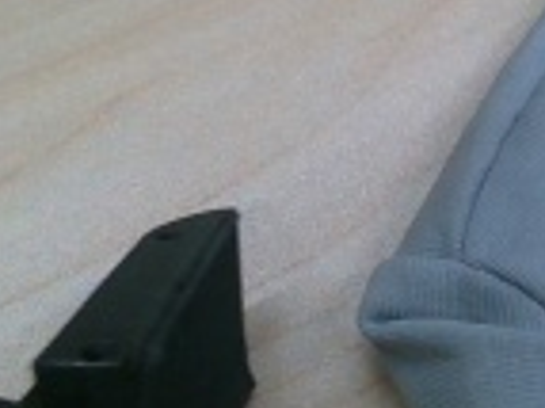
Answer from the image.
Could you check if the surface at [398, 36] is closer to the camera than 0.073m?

Nope.

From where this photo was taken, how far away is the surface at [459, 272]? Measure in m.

0.090m.

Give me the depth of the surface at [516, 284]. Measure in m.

0.094m.

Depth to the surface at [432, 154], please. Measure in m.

0.121m.

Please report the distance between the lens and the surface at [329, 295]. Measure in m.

0.112m.

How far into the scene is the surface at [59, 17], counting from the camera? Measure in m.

0.136m.

